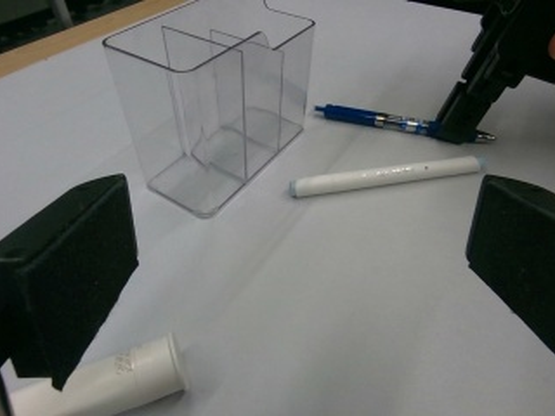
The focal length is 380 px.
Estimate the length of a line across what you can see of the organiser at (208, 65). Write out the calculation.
Actual span ≈ 12.9 cm
Edges: (131, 131), (308, 74)
Span in the image = √((308 - 131)² + (131 - 74)²) = 186 px
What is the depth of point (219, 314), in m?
0.199
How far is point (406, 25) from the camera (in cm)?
46.9
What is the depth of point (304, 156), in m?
0.290
